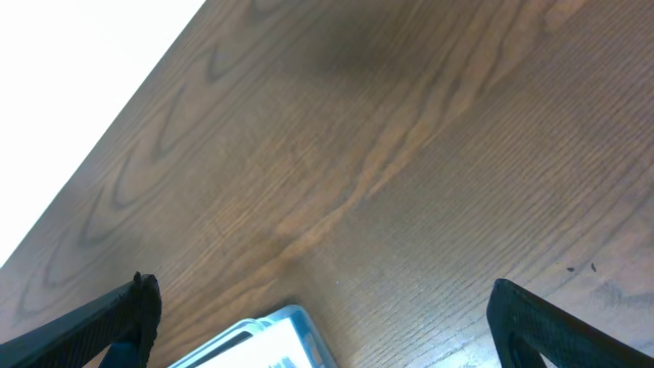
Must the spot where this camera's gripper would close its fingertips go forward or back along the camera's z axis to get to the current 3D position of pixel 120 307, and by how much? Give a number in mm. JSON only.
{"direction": "back", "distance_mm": 17}

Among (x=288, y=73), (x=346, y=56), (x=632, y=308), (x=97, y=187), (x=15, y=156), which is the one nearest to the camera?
(x=632, y=308)

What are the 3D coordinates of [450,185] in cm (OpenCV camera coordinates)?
(12.0, 0.3, 31.5)

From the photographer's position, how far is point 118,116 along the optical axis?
19.42 inches

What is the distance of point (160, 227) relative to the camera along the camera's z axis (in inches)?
17.71

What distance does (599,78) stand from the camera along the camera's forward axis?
0.905ft

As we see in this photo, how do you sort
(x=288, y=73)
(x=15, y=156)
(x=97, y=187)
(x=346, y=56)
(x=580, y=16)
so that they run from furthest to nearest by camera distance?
1. (x=97, y=187)
2. (x=15, y=156)
3. (x=288, y=73)
4. (x=346, y=56)
5. (x=580, y=16)

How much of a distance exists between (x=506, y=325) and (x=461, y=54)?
29.5cm

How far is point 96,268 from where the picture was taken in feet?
1.615

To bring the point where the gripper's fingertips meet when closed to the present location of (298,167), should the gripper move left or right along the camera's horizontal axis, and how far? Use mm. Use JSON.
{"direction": "left", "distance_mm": 28}

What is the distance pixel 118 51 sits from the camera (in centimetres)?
41.7

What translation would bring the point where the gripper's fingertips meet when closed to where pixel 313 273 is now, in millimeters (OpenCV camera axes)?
(-12, 64, 267)

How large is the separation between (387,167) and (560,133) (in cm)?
15.2

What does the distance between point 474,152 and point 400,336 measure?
191 millimetres

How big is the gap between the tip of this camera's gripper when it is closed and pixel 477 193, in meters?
0.255

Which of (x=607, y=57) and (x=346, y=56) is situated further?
(x=346, y=56)

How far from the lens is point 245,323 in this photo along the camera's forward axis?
1.262 feet

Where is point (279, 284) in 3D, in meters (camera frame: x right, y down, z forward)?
(-0.050, 0.116, 0.376)

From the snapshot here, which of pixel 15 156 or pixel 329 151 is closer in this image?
pixel 329 151

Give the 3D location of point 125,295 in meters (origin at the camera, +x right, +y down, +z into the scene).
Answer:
(-0.048, 0.028, 0.080)

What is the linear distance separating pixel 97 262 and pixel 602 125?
0.634m

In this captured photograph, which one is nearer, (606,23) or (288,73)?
(606,23)

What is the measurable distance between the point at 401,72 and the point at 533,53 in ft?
0.388

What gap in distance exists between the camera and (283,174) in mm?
383

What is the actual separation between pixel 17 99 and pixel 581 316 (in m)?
0.621

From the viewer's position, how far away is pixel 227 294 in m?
0.402

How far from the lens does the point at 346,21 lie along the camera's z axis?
366 millimetres
